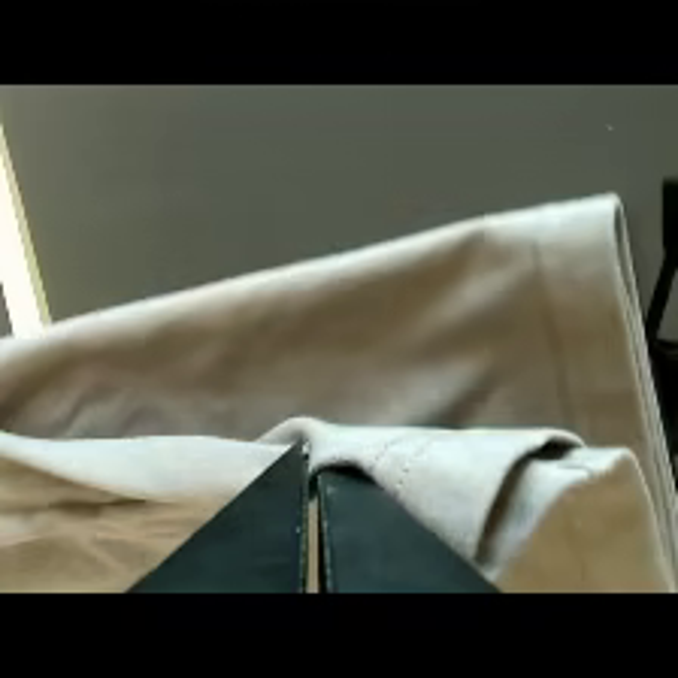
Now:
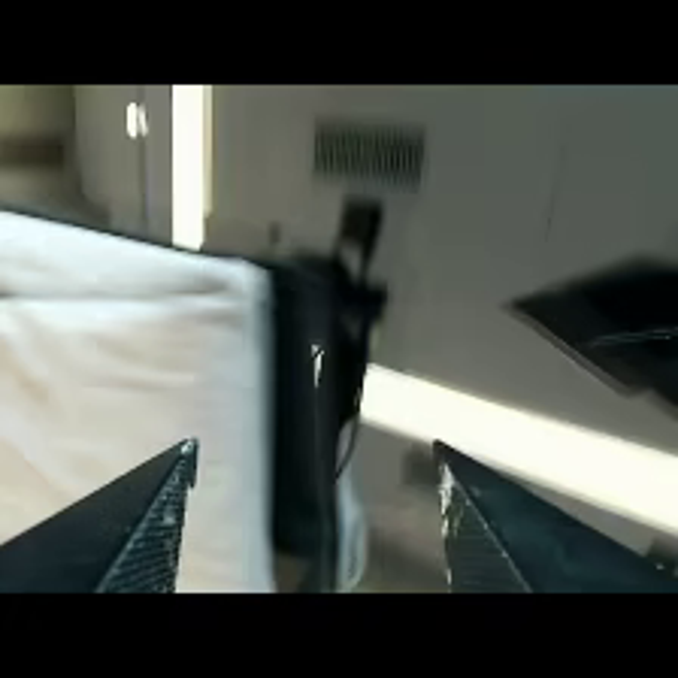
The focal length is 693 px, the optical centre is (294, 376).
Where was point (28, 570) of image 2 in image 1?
on the gripper
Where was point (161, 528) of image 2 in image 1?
on the gripper
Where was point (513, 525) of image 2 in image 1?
on the gripper
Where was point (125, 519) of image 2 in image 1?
on the gripper
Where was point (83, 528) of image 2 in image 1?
on the gripper
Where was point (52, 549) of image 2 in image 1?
on the gripper
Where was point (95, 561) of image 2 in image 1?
on the gripper
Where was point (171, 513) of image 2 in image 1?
on the gripper
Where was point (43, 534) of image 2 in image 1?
on the gripper
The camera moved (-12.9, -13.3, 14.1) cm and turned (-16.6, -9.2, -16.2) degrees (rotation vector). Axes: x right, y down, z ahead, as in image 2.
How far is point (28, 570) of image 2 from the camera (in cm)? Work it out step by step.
Match in image 1: it moves with the camera, so can't triangulate
Depth ≈ 10.3 cm
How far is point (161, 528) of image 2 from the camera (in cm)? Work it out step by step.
Match in image 1: it moves with the camera, so can't triangulate
Depth ≈ 14.3 cm
